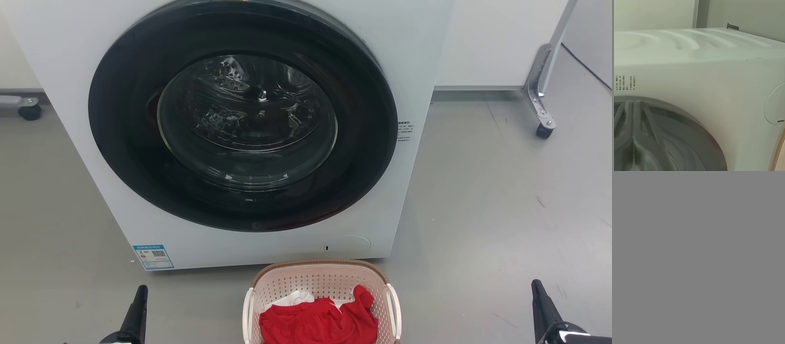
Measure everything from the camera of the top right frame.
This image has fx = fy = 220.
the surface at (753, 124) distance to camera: 536 millimeters
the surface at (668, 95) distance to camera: 433 millimeters
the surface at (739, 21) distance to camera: 852 millimeters
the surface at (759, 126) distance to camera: 543 millimeters
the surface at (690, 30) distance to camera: 933 millimeters
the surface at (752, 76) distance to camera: 489 millimeters
